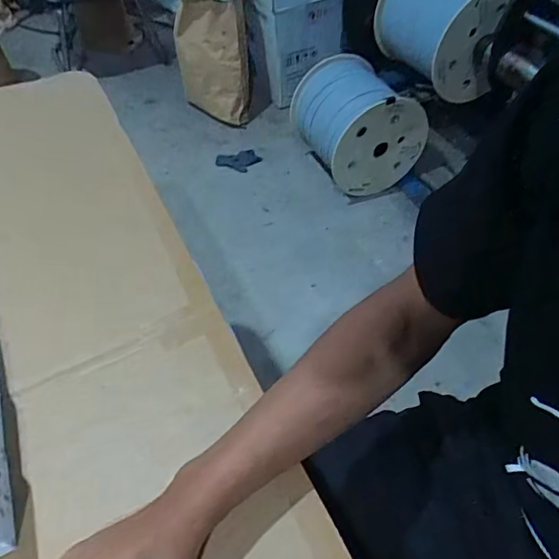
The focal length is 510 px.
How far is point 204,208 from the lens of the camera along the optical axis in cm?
167.2

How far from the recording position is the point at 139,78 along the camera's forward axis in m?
2.085

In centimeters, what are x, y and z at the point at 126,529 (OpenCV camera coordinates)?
(-11.2, 18.3, 37.6)

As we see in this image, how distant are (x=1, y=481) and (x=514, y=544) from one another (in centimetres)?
43.1

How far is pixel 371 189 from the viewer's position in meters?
1.731

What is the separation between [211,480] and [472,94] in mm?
1592

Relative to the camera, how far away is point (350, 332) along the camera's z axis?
434mm

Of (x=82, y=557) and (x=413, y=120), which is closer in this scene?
(x=82, y=557)

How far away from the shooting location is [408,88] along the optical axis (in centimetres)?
219.9

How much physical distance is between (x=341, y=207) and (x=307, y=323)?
49.3 centimetres

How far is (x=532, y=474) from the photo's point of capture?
376mm

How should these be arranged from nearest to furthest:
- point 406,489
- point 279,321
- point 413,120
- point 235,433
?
point 235,433 < point 406,489 < point 279,321 < point 413,120

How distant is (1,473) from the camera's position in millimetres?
440

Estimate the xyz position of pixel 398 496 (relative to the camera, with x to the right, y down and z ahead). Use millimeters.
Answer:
(115, 209, 496)

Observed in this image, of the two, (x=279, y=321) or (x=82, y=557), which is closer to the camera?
(x=82, y=557)

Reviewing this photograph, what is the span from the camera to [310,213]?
5.591 ft

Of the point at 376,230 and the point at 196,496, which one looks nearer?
the point at 196,496

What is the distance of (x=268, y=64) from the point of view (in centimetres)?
202.4

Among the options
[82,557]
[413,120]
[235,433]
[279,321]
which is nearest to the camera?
[82,557]

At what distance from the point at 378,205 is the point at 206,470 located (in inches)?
56.78

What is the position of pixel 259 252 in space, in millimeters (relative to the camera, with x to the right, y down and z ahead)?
(-63, -84, 1585)

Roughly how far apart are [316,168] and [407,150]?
0.312 metres

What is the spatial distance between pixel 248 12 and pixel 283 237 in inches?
38.86
